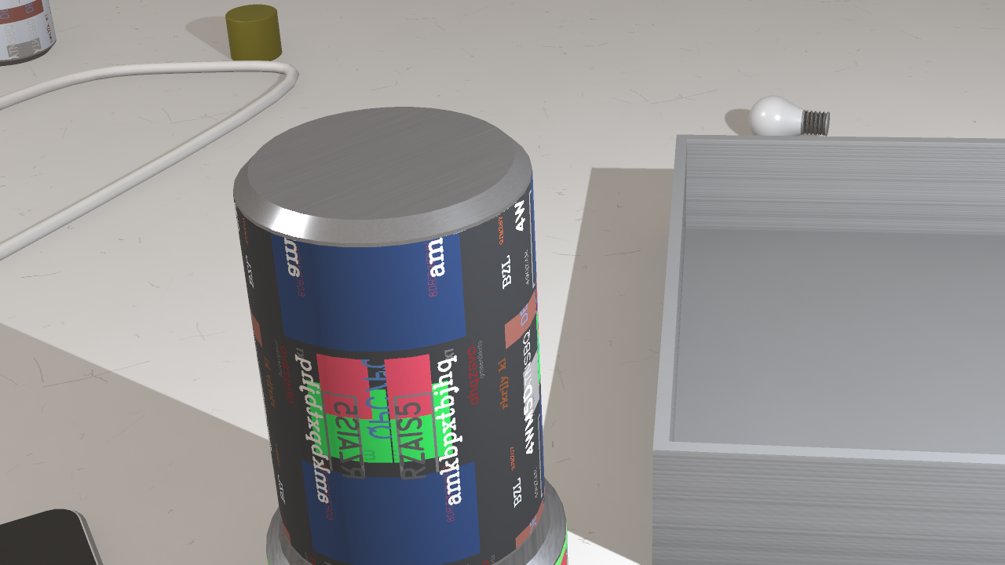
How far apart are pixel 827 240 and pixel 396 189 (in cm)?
31.1

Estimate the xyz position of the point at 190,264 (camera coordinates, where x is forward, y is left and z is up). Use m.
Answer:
(0.636, 0.132, 0.007)

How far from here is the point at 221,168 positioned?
720mm

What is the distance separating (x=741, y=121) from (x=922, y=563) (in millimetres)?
343

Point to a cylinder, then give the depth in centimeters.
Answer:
(253, 33), 83.0 centimeters

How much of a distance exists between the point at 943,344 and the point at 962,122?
0.702 feet

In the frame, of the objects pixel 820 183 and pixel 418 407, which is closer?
pixel 418 407

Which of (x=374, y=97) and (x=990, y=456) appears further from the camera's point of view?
(x=374, y=97)

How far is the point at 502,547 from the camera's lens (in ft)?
1.304

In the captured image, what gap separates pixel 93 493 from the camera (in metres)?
0.499

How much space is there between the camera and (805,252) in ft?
2.019

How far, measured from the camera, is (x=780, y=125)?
2.304 ft

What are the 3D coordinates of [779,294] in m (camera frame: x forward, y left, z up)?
(0.586, -0.108, -0.005)

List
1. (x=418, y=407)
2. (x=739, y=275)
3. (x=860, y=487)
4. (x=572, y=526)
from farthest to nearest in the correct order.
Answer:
(x=739, y=275), (x=572, y=526), (x=860, y=487), (x=418, y=407)

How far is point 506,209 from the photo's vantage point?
1.167 feet

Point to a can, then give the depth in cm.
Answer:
(397, 335), 35.4 cm

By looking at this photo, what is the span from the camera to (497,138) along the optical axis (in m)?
0.380

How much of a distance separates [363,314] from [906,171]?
331mm

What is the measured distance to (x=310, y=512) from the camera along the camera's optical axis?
39.0 centimetres
